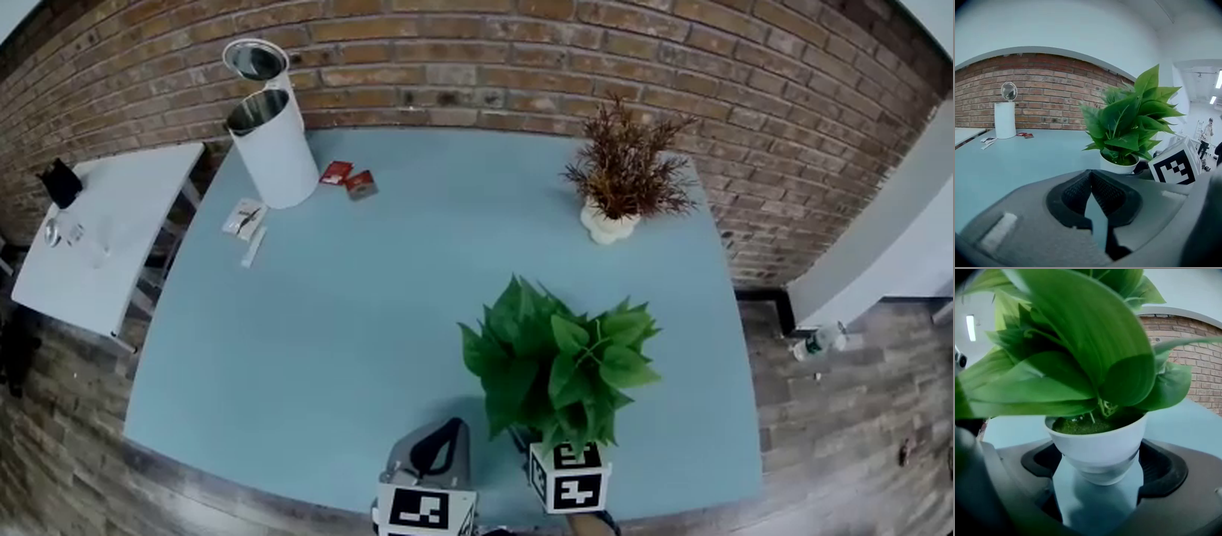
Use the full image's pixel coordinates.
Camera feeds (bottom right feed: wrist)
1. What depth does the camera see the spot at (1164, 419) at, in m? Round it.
0.17 m.
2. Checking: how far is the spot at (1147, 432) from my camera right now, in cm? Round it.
14 cm.
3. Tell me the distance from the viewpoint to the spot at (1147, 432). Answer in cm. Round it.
15 cm.
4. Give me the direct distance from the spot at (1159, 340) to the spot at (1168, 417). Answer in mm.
608 mm.
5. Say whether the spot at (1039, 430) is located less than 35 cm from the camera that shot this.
Yep.
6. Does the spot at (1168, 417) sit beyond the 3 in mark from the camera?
Yep.
